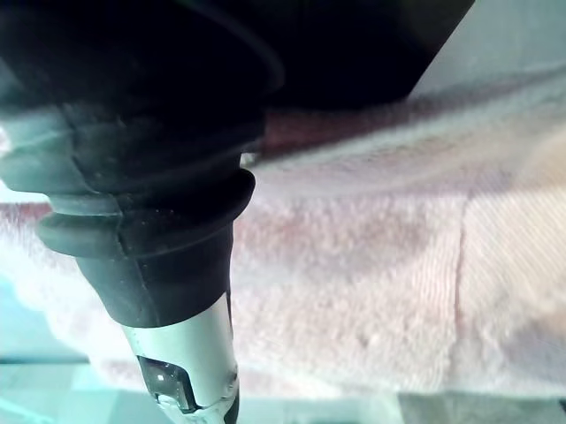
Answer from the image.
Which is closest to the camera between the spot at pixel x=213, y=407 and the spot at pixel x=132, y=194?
the spot at pixel x=132, y=194
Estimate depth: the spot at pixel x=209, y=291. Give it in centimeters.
6.5 cm
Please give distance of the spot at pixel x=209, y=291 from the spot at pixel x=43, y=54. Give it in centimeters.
5.1 cm
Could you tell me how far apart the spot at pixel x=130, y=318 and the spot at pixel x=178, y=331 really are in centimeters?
1.1 cm
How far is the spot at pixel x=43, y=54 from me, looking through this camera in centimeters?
3.6 cm
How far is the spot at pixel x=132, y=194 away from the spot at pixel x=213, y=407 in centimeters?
6.7 cm
